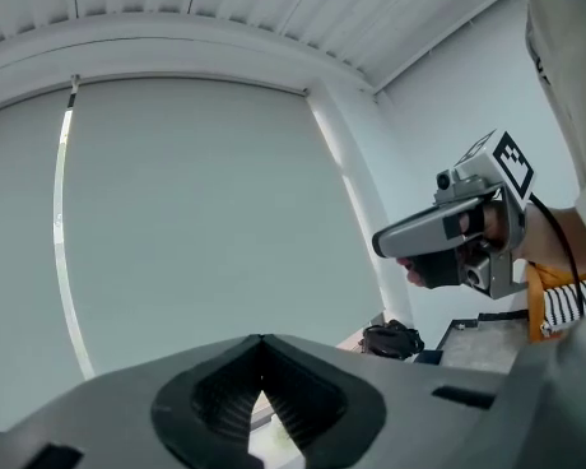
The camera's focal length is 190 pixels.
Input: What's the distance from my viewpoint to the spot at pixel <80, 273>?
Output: about 47.8cm
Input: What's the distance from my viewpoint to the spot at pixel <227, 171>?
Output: about 98.8cm
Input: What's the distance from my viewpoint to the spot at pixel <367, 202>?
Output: about 149.8cm
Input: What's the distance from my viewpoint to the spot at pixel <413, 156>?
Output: about 204.1cm
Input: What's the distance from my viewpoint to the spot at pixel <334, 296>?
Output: about 121.4cm
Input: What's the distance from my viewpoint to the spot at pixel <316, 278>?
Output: about 116.3cm
